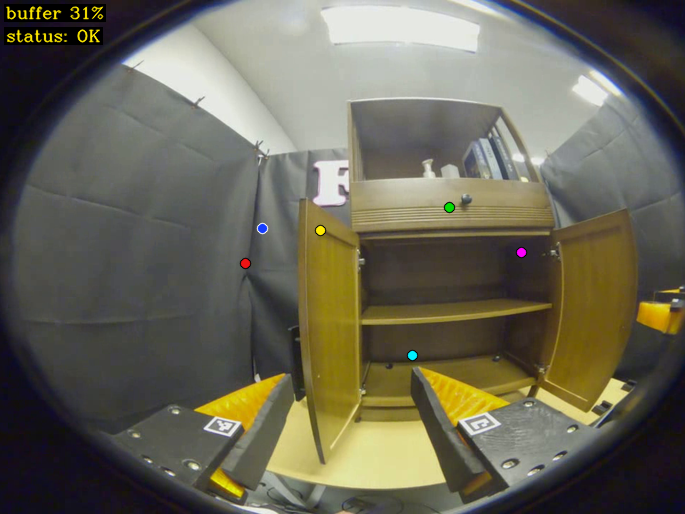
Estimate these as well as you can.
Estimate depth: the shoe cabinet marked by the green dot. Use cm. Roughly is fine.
57 cm.

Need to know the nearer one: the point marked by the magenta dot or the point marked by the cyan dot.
The point marked by the magenta dot.

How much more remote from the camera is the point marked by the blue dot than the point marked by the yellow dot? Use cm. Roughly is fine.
94 cm.

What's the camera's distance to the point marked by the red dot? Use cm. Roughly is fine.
119 cm.

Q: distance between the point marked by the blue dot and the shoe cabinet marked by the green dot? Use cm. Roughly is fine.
107 cm.

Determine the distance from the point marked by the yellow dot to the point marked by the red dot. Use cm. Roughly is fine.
98 cm.

